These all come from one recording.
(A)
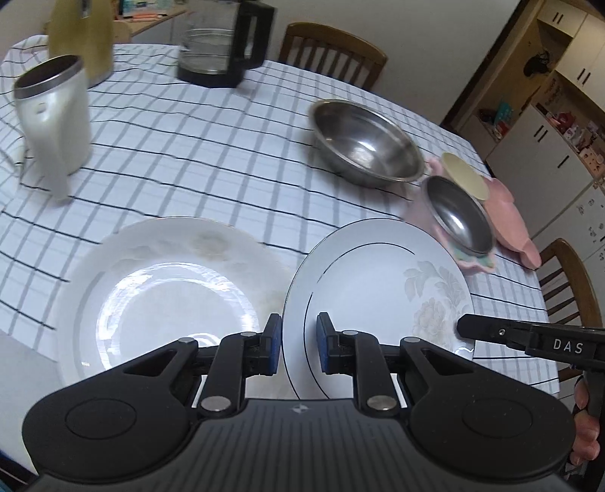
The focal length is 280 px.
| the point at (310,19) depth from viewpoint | 89.0 cm |
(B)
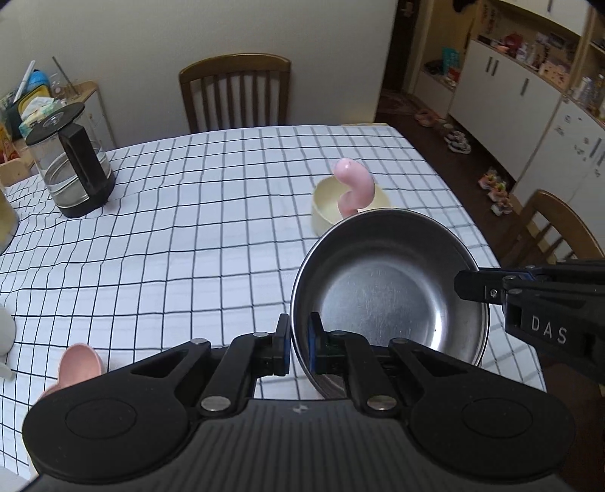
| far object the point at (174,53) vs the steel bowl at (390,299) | the point at (174,53) |
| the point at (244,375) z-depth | 7.4 cm |
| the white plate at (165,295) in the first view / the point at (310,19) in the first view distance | 122.2 cm |
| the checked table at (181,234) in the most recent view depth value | 39.3 cm |
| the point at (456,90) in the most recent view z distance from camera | 192.7 cm |
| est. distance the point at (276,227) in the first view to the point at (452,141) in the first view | 60.4 cm |
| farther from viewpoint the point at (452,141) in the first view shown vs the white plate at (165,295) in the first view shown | the point at (452,141) in the first view shown |
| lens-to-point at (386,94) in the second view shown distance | 260.3 cm |
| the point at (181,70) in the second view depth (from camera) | 85.5 cm |
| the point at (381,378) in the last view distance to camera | 7.1 cm |
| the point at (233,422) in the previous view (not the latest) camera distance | 5.3 cm |
